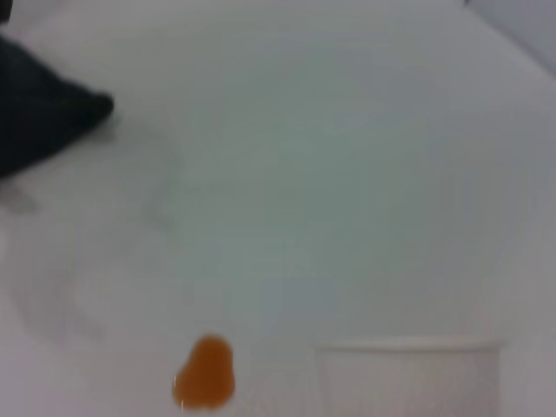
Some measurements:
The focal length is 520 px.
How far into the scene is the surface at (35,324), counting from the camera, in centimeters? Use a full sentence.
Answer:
The z-distance from the camera to the surface at (35,324) is 28.1 cm.
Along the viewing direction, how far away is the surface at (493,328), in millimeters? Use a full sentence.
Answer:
Looking through the camera, the surface at (493,328) is about 308 mm away.
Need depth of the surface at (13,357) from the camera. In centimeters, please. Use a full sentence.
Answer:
From where the picture was taken, the surface at (13,357) is about 27.1 cm away.
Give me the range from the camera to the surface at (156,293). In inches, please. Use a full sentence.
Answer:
The estimated depth of the surface at (156,293) from the camera is 11.7 in.
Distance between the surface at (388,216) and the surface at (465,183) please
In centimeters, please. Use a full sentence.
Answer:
The distance of the surface at (388,216) from the surface at (465,183) is about 6.7 cm.
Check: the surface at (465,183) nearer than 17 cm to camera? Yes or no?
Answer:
No
